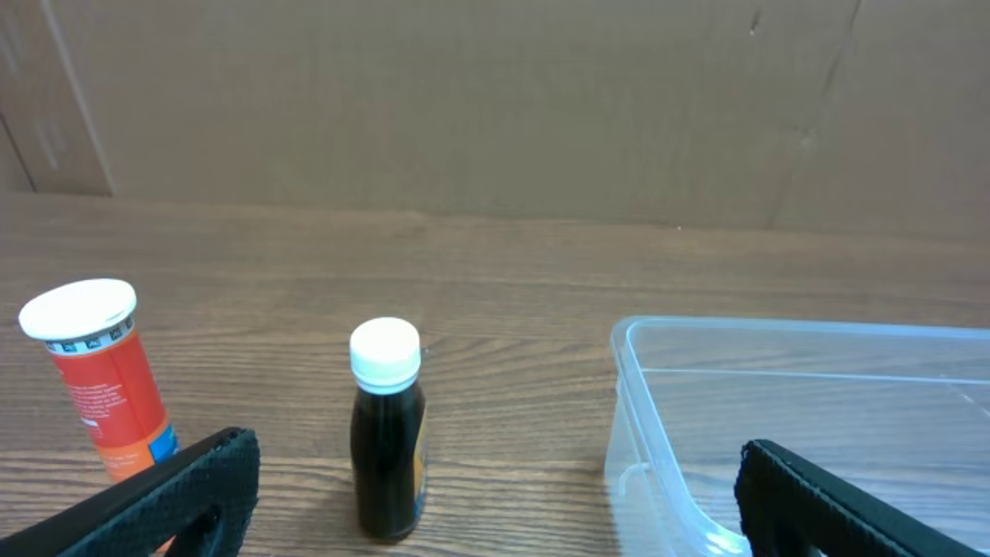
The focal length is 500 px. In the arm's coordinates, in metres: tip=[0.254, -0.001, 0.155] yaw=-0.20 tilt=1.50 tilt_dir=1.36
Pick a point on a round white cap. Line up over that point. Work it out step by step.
Round white cap: at (78, 310)
Where the gripper would land: below the picture
Error right in the picture ≈ -0.148 m
Error up in the picture ≈ 0.083 m
Picture right, in the arm's axes = (cos(yaw), sin(yaw)) = (cos(-0.20), sin(-0.20)) = (0.980, -0.199)
Picture up, in the arm's axes = (-sin(yaw), cos(yaw)) = (0.199, 0.980)
Move = error right × picture right + error up × picture up = -0.148 × (0.980, -0.199) + 0.083 × (0.199, 0.980) = (-0.129, 0.111) m
Goal = tip + move = (0.254, -0.001) + (-0.129, 0.111) = (0.125, 0.110) m
Distance to move = √((-0.129)² + 0.111²) = 0.170 m
Lined up before the move (within 0.02 m)? 0.170 ≥ 0.02, so no
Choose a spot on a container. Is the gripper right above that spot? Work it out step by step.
Container: at (863, 393)
Where the gripper would land: below the picture
Error right in the picture ≈ 0.218 m
Error up in the picture ≈ 0.148 m
Picture right, in the arm's axes = (cos(yaw), sin(yaw)) = (cos(-0.20), sin(-0.20)) = (0.980, -0.199)
Picture up, in the arm's axes = (-sin(yaw), cos(yaw)) = (0.199, 0.980)
Move = error right × picture right + error up × picture up = 0.218 × (0.980, -0.199) + 0.148 × (0.199, 0.980) = (0.243, 0.102) m
Goal = tip + move = (0.254, -0.001) + (0.243, 0.102) = (0.497, 0.101) m
Distance to move = √(0.243² + 0.102²) = 0.264 m
Lined up (within 0.02 m)? 0.264 ≥ 0.02, so no
